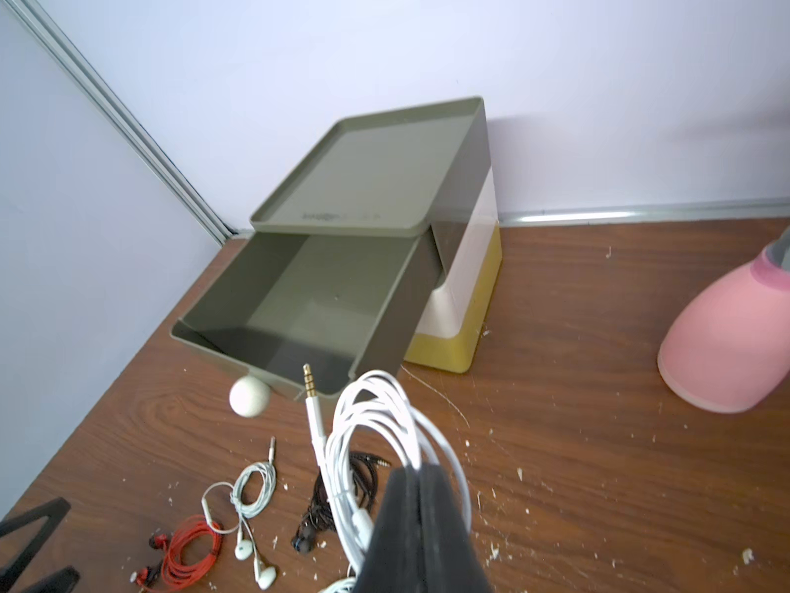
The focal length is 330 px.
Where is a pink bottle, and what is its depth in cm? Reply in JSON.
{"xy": [735, 333], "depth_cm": 25.2}
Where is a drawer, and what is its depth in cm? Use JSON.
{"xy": [376, 327], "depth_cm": 22.0}
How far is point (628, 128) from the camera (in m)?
0.407
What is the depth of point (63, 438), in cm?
59.6
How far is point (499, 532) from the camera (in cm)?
30.3
